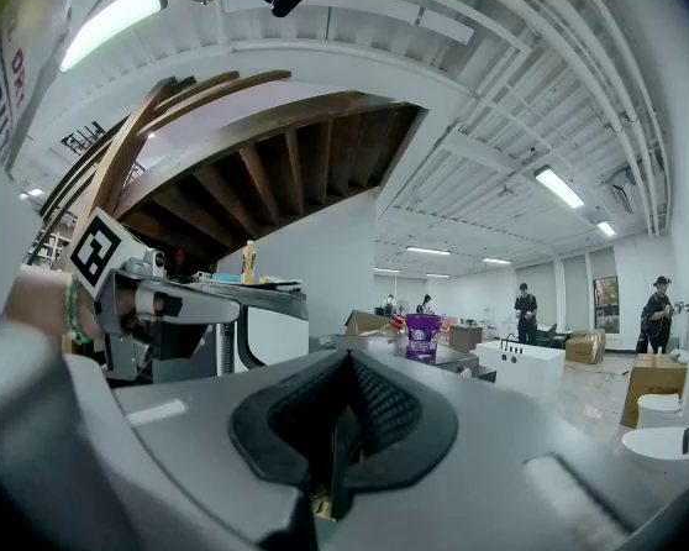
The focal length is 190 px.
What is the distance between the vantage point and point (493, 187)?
1.94 metres

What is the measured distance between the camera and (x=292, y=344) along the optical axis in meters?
0.74

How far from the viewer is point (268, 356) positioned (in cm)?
67.7

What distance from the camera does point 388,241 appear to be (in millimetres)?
4356

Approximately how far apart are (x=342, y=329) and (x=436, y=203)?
2.35m

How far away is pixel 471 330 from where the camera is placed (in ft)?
12.33

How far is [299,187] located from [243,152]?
0.70m

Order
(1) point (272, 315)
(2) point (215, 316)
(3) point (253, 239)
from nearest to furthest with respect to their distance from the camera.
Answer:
(2) point (215, 316) < (1) point (272, 315) < (3) point (253, 239)

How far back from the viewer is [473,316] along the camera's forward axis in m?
4.85

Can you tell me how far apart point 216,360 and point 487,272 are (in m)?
6.49

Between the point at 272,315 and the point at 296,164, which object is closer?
the point at 272,315

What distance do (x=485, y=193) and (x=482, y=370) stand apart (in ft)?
7.58

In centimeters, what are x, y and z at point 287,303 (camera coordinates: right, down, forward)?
(-23.9, 11.7, 76.5)

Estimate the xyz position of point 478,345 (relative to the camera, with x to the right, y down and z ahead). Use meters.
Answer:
(2.438, 1.329, 2.909)

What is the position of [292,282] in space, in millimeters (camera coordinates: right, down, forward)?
(-264, 36, 927)

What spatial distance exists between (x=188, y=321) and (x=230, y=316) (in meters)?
0.04

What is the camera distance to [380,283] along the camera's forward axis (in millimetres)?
5877

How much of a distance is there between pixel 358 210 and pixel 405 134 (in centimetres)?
100.7

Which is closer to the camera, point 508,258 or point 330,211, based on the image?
point 330,211

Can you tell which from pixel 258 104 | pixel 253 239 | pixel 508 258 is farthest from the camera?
pixel 508 258

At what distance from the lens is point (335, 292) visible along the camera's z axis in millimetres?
2040

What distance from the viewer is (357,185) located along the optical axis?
82.09 inches

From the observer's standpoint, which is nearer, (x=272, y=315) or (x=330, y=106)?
(x=272, y=315)
